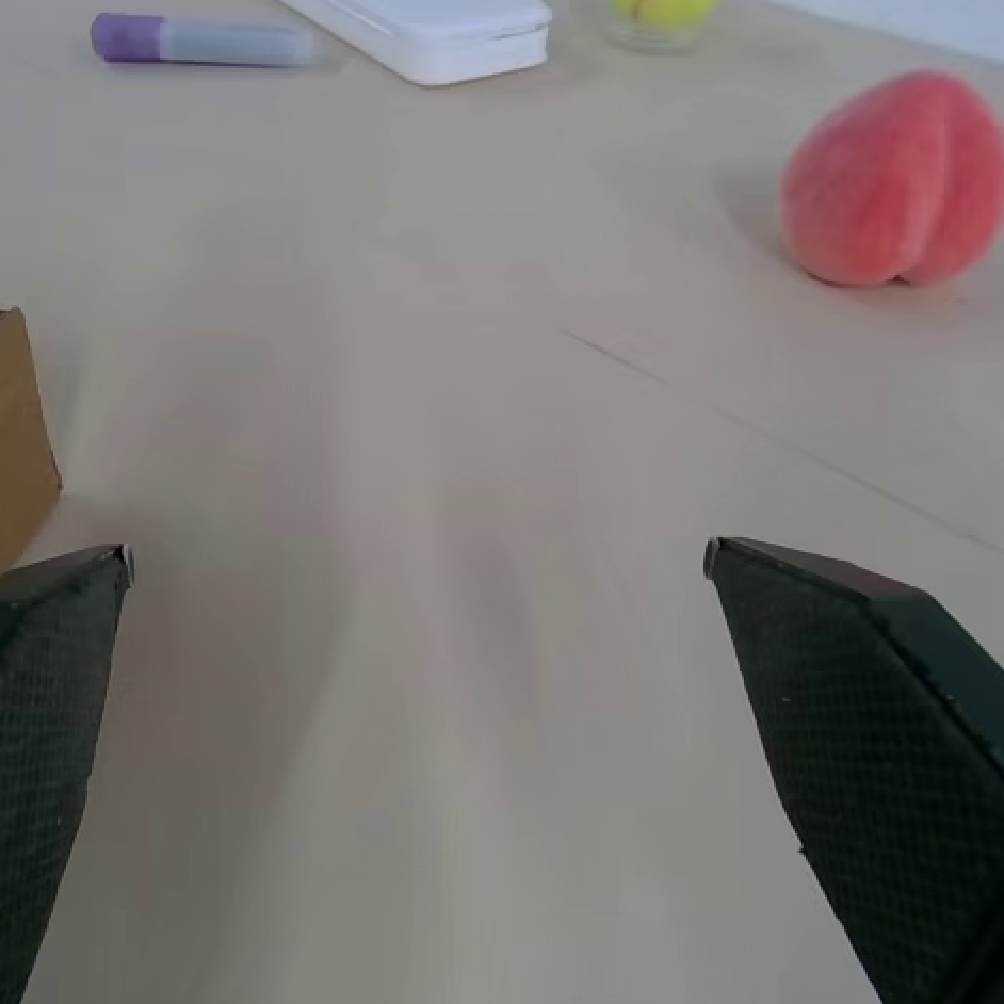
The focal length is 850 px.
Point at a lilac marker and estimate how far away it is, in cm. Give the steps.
Position in the image: (122, 37)
Endpoints: (92, 36), (311, 43)
Apparent size = √((311 - 92)² + (43 - 36)²) = 219 px
Physical size ≈ 10.8 cm
Depth = focal length × physical size / apparent size = 850 × 10.8 / 219 = 41.9 cm
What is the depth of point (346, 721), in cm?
16.9
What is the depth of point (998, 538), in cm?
20.6
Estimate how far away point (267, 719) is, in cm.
16.9
